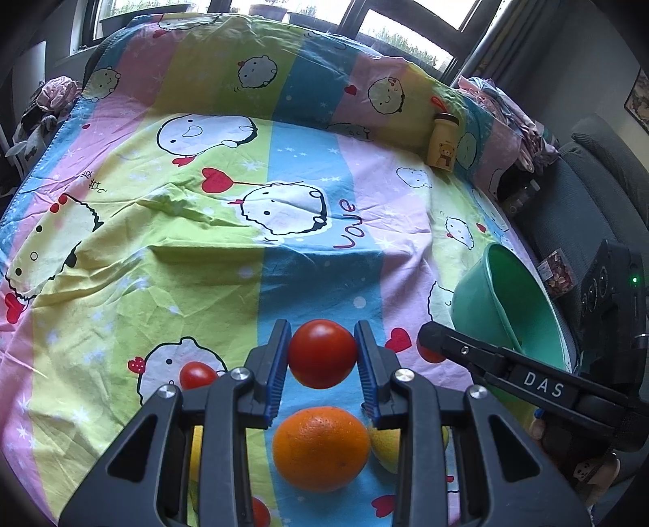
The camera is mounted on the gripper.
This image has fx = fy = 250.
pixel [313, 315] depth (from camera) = 8.5 in.
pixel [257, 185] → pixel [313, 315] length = 6.7 in.
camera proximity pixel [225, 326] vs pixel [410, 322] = Pixel [225, 326].
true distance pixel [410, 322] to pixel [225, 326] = 6.7 in.
